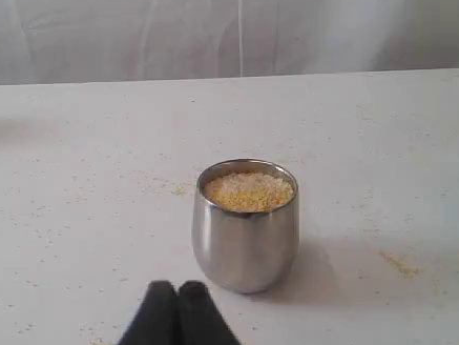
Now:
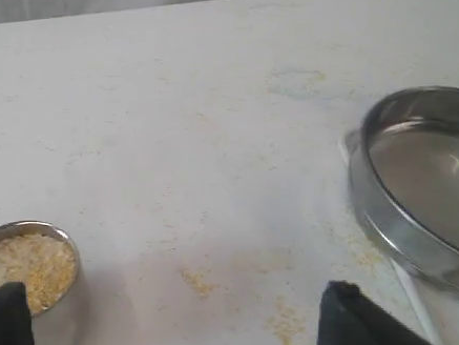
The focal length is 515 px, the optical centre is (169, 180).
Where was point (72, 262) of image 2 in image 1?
[291, 190]
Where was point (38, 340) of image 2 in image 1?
[260, 238]
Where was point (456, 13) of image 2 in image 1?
out of view
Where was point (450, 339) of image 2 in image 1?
out of view
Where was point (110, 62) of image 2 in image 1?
[316, 106]
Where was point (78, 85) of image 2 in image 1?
[285, 118]
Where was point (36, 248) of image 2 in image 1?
[259, 180]
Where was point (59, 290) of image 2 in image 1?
[279, 203]
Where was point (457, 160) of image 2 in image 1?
out of view
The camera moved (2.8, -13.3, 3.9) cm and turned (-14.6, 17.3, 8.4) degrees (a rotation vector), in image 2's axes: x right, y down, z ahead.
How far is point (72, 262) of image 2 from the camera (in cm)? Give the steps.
In image 1: (291, 190)
Lens distortion: small
Corrected for the turn = (291, 190) rotated by (14.6, -17.3, -8.4) degrees = (125, 51)
Parallax in y = 51 − 262 = -211 px
Pixels from centre = 51 − 180 = -129 px
Depth = (focal length × move down − pixels from centre × move ahead) ÷ parallax = (515 × (-13.3) − (-129) × 3.9) ÷ (-211) = (-6849.5 − (-503.1)) ÷ (-211) = -6346.4 ÷ (-211) = 30.1 cm
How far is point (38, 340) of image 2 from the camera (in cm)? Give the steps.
In image 1: (260, 238)
Lens distortion: small
Corrected for the turn = (260, 238) rotated by (14.6, -17.3, -8.4) degrees = (101, 103)
Parallax in y = 103 − 340 = -237 px
Pixels from centre = 103 − 180 = -77 px
Depth = (focal length × move down − pixels from centre × move ahead) ÷ parallax = (515 × (-13.3) − (-77) × 3.9) ÷ (-237) = (-6849.5 − (-300.3)) ÷ (-237) = -6549.2 ÷ (-237) = 27.6 cm
